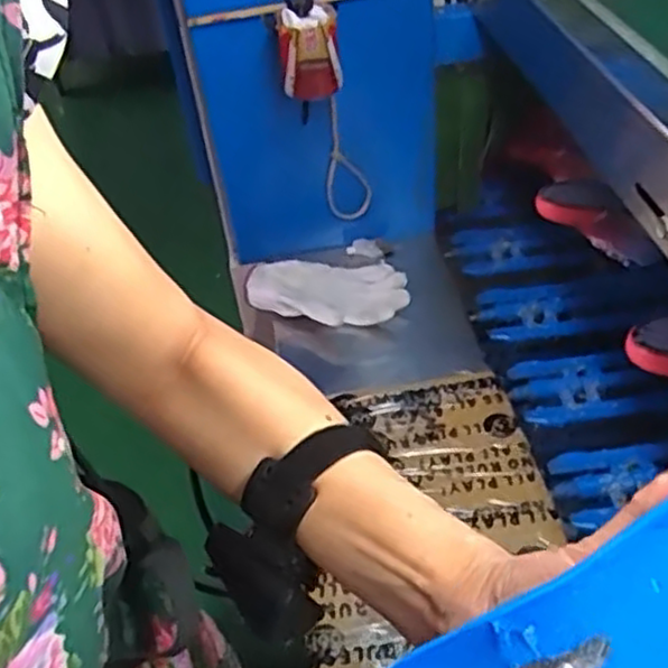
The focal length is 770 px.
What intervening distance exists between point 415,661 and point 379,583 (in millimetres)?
58

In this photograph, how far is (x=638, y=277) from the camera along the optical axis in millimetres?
993

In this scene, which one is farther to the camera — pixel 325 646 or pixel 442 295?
pixel 442 295

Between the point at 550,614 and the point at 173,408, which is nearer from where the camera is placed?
the point at 550,614

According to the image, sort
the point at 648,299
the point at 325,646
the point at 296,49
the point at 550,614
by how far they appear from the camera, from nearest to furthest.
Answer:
the point at 550,614 → the point at 325,646 → the point at 296,49 → the point at 648,299

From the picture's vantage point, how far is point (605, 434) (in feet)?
2.730

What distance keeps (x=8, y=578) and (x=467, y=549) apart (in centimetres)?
18.5

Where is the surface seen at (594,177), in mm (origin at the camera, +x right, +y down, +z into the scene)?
(342, -205, 1002)

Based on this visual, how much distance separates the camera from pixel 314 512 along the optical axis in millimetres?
368

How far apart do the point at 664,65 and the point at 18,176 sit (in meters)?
0.487

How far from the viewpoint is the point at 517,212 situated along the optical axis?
1114mm

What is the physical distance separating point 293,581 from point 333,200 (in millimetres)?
689

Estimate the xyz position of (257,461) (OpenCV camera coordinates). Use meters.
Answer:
(-0.038, 0.063, 0.389)

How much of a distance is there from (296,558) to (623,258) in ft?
2.485

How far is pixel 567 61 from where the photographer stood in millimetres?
620

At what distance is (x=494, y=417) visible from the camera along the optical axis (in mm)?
810

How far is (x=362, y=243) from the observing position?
104.7cm

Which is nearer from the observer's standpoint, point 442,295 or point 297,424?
point 297,424

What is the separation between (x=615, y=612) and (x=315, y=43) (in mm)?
692

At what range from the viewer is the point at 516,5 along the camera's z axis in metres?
0.711

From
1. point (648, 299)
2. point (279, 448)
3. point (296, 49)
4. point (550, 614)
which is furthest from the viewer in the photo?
point (648, 299)

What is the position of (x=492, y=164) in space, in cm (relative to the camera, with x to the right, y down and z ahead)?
(22.2, -23.8, 107.3)

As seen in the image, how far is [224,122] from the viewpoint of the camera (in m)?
0.968
